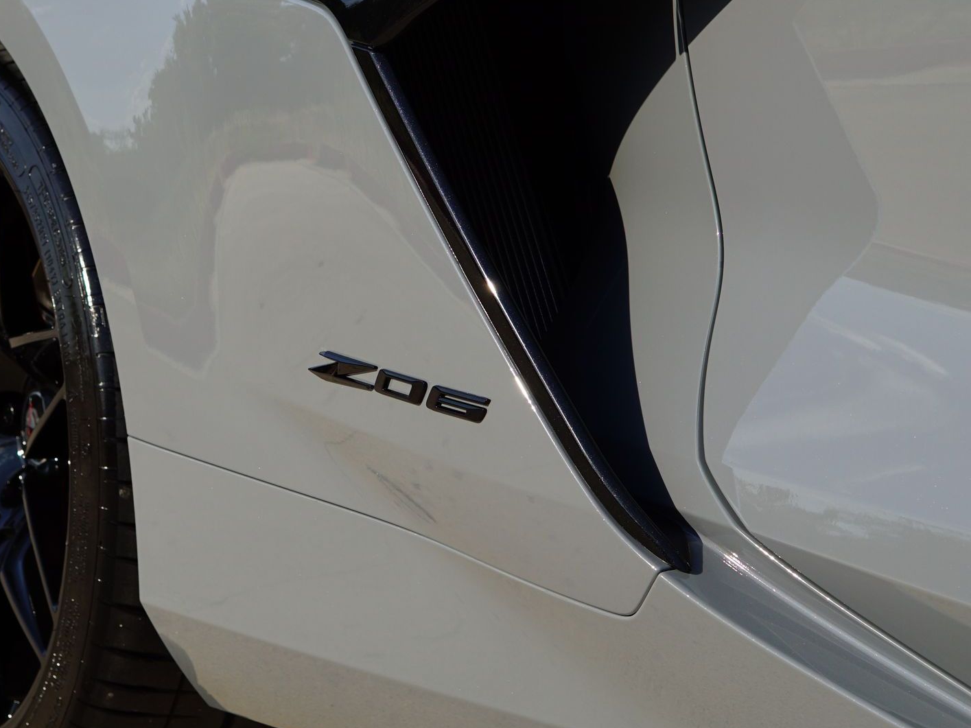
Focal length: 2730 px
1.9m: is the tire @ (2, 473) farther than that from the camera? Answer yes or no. Yes
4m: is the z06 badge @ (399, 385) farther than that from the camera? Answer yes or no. No
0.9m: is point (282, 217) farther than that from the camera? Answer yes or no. Yes
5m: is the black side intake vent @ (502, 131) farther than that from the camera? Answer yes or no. No
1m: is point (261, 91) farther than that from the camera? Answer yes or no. Yes
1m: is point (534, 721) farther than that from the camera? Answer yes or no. Yes
